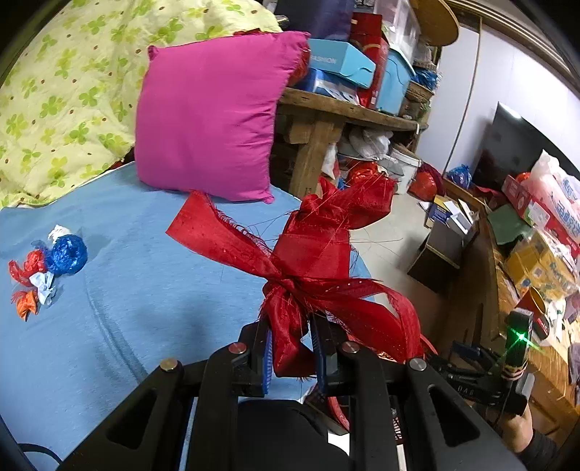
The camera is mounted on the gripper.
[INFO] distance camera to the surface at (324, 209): 11.3 cm
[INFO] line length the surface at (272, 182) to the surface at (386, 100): 68.6 cm
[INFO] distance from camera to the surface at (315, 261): 10.3 cm
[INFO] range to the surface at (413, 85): 94.7 cm
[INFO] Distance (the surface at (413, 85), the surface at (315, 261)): 154.2 cm
